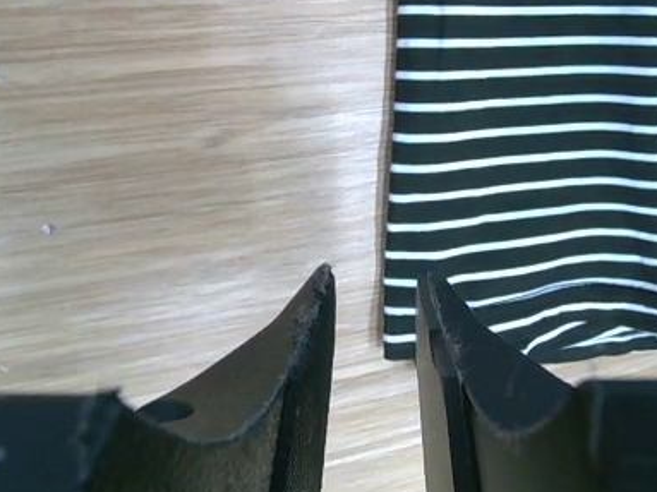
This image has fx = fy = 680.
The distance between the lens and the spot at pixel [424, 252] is 22.5 cm.
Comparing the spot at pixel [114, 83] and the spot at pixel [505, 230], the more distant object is the spot at pixel [505, 230].
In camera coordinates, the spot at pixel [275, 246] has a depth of 21.6 cm.
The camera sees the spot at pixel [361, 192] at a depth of 21.8 cm.
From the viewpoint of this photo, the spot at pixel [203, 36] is 19.2 cm away.
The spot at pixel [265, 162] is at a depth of 20.7 cm.
